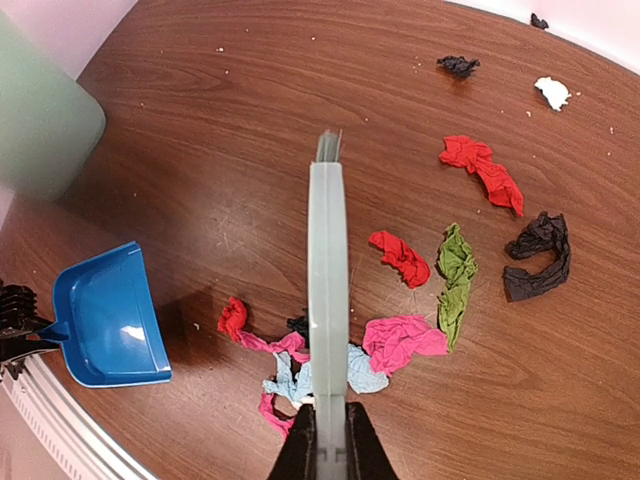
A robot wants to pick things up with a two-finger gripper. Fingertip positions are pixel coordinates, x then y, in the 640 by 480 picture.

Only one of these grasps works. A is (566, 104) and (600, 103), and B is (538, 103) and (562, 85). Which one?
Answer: B

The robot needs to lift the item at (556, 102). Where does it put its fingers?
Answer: [[536, 104], [562, 82]]

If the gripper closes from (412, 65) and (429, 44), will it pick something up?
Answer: No

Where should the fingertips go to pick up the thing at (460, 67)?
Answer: [[450, 48], [463, 93]]

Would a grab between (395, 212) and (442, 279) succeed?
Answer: No

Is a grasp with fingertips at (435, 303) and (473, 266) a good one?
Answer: No

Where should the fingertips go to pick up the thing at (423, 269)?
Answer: [[382, 276], [420, 240]]

